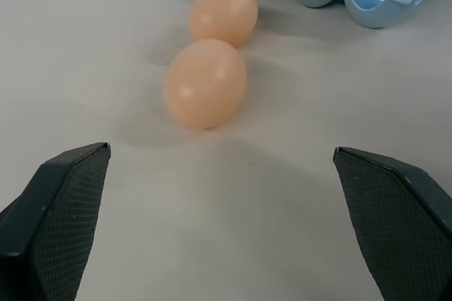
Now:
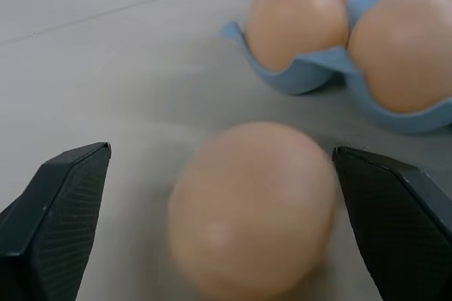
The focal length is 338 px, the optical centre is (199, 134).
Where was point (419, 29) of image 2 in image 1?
out of view
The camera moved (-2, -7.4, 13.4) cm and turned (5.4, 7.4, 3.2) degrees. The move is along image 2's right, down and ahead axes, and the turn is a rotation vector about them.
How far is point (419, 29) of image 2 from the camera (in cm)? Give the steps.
Same point in image 1: out of view, so can't triangulate
Depth ~ 9.9 cm
